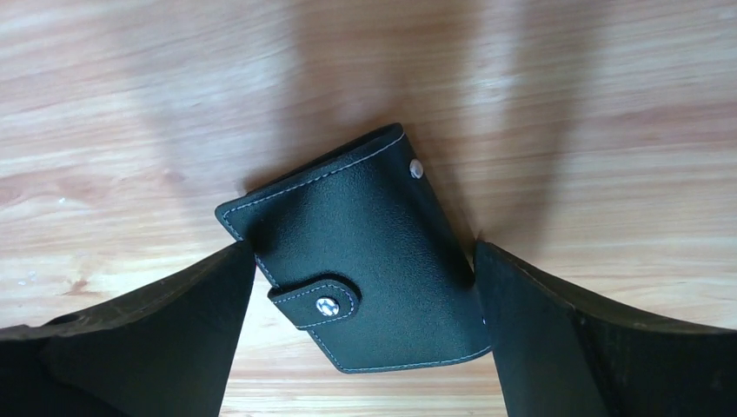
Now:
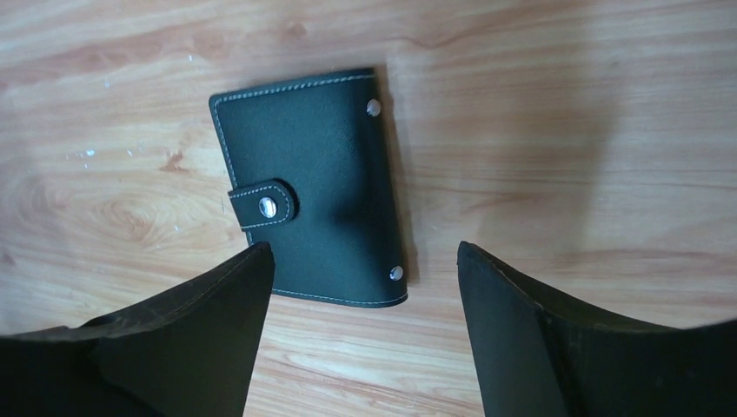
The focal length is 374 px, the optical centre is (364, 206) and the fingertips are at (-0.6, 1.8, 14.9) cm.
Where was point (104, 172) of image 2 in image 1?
[1, 300]
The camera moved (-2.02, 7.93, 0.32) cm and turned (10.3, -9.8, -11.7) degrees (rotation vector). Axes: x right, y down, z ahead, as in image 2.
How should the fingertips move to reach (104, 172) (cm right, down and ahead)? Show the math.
In image 1: (1, 300)
Lens distortion: small
With the camera's turn undone = (1, 300) rotated by (-10.3, 9.8, 11.7) degrees = (81, 292)
Parallax in y = 292 - 172 = 120 px
Pixels from centre = 292 - 206 = 86 px
Depth = (focal length * move down - pixels from centre * move ahead) / parallax = (374 * 7.93 - 86 * 0.32) / 120 = (2965.82 - 27.52) / 120 = 2938.3 / 120 = 24.5 cm
Right of the camera ≈ -17.2 cm
Down from the camera ≈ -2.3 cm
Offset = (right, down, depth) - fingertips = (-17.2, -2.3, 24.5) - (-0.6, 1.8, 14.9) = (-16.6, -4.1, 9.6) cm
Between the fingers? no
